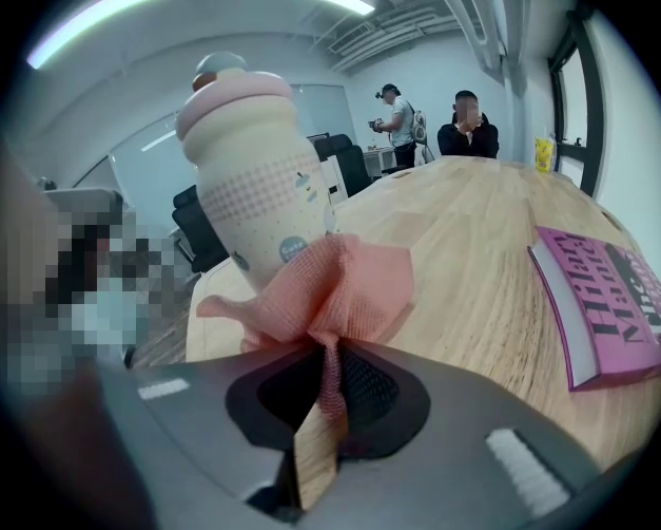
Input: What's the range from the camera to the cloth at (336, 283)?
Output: Roughly 107 mm.
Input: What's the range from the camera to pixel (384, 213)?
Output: Roughly 273 mm.
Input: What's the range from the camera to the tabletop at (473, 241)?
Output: Roughly 153 mm.
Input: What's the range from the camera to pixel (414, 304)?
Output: Roughly 121 mm.
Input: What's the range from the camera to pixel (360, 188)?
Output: Roughly 1314 mm.
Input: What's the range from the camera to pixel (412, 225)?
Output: Roughly 216 mm.
